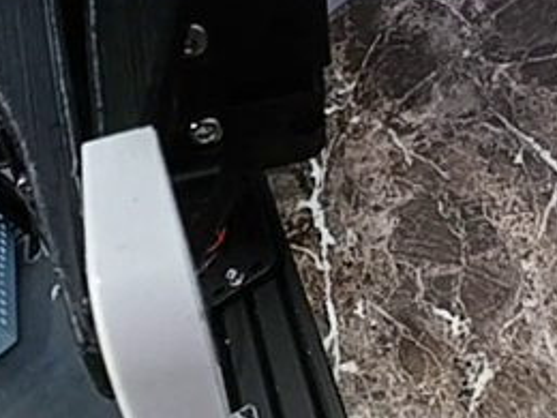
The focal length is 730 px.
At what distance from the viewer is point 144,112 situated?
10.7 centimetres

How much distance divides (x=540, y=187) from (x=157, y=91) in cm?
37.6

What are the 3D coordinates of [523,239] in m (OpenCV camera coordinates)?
(0.148, 0.020, 0.428)

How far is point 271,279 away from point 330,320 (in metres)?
0.07

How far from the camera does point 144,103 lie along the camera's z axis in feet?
0.35

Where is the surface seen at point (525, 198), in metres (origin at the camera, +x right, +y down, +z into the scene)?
(0.154, -0.004, 0.442)

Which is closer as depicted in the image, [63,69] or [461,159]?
[63,69]

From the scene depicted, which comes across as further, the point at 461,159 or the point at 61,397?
the point at 61,397

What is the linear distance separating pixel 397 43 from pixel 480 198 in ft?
0.66

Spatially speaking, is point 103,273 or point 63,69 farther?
point 63,69

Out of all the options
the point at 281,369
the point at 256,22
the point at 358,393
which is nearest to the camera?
the point at 256,22

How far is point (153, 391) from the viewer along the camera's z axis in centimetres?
7.1

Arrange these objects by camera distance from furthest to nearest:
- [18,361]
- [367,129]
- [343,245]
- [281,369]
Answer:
[18,361]
[367,129]
[343,245]
[281,369]

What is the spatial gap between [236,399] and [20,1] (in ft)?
1.35

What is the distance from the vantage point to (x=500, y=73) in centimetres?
51.5

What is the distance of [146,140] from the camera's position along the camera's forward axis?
0.09 meters

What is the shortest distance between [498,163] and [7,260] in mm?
551

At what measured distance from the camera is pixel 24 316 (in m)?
0.73

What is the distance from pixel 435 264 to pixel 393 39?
24.2 cm

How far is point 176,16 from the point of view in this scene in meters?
0.12

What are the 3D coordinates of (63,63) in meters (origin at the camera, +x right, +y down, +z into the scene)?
(-0.034, -0.023, 0.111)

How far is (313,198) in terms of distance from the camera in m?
0.57

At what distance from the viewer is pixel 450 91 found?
539mm
